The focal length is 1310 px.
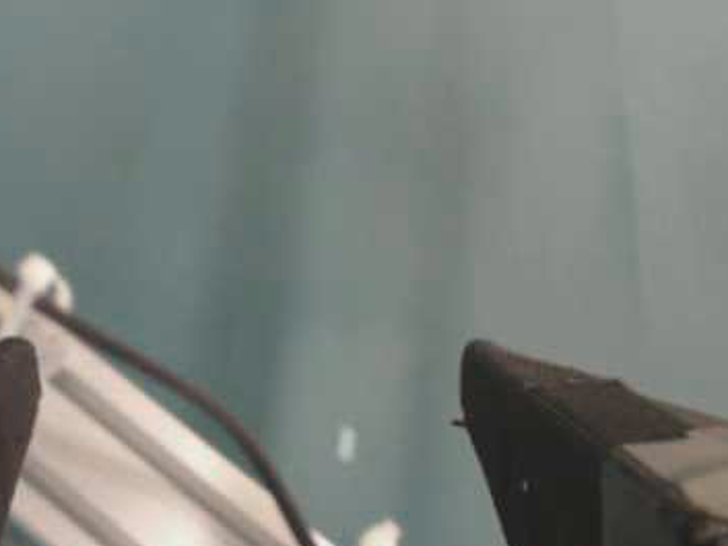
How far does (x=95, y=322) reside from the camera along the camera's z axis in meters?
0.443

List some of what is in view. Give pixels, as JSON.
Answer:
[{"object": "cable", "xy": [170, 378]}]

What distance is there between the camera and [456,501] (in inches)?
17.33

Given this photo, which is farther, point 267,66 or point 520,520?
point 267,66

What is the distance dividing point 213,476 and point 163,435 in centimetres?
2.0

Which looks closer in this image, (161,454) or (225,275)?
(161,454)

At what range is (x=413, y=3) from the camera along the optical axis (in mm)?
598

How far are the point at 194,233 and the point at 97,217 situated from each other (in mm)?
36

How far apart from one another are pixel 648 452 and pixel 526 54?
497mm

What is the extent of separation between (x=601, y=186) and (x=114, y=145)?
0.203 metres

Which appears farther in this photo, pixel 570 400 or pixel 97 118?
pixel 97 118

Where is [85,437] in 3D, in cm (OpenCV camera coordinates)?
(-8.2, 4.9, 38.3)

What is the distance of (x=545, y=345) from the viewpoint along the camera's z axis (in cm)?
49.4

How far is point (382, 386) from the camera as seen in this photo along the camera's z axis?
46.2 cm

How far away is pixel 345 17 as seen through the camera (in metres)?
0.579

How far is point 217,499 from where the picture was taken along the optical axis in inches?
15.12

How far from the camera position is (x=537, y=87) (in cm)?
58.5

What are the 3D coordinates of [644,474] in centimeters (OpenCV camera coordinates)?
(2.4, 1.7, 11.2)
